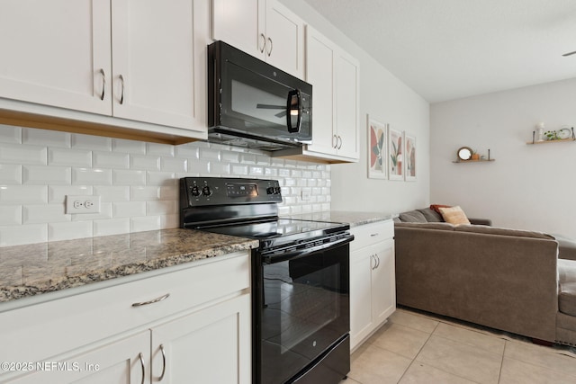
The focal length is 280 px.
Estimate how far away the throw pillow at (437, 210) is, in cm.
457.8
